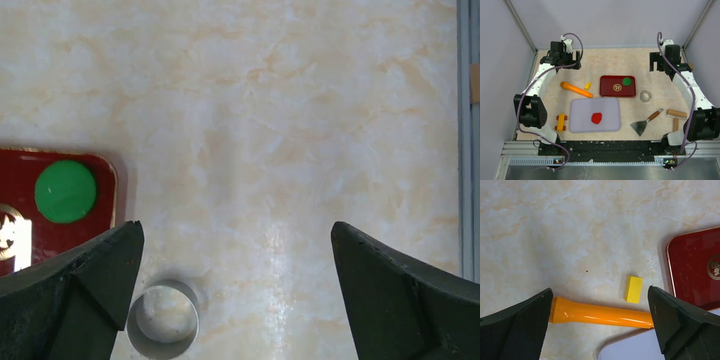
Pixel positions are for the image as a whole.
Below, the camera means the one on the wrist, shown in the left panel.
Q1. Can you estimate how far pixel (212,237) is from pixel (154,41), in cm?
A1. 22.1cm

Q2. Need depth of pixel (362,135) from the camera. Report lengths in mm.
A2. 364mm

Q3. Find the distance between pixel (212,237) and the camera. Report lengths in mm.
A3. 345mm

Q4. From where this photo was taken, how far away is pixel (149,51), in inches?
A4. 13.9in

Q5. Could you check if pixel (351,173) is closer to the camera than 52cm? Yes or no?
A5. Yes

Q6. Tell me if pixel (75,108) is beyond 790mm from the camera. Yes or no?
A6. No

